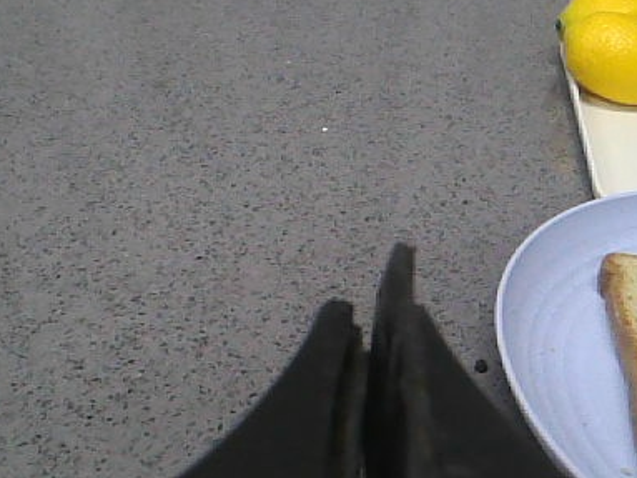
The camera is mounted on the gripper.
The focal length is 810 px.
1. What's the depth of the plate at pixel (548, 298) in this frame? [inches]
14.1 inches
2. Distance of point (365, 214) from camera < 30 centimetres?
no
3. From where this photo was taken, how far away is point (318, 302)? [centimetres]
37.5 centimetres
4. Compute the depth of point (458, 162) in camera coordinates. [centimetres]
47.5 centimetres
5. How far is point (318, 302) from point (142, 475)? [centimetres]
11.0 centimetres
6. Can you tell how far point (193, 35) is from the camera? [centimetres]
62.4 centimetres
